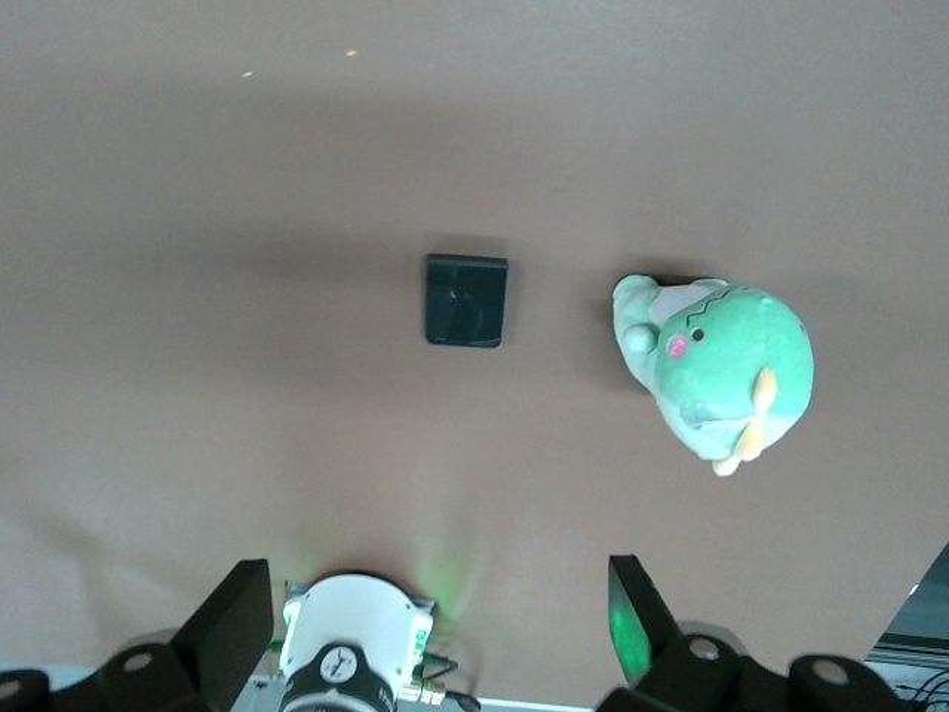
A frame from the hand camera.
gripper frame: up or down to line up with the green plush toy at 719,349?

Up

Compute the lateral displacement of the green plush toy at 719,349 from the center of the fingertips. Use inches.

Right 6.6 inches

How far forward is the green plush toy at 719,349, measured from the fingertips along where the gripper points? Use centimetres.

About 20.8 centimetres

